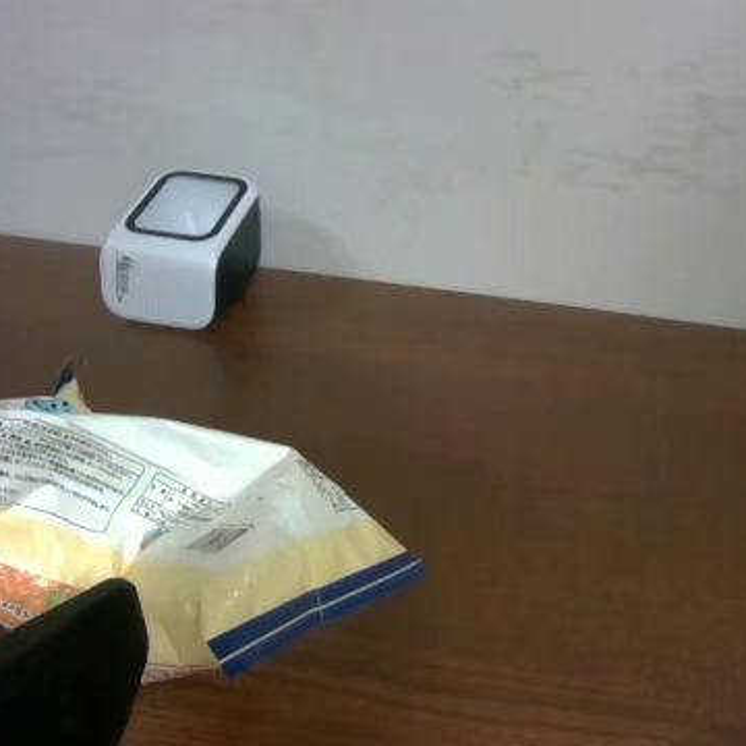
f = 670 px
Query: To set a sponge in the same half of the image as the scanner, should the robot put it in the left or right half?
Result: left
Query: Suppose the scanner gets bumped rightward in the photo. Does that move it toward the centre?
Result: yes
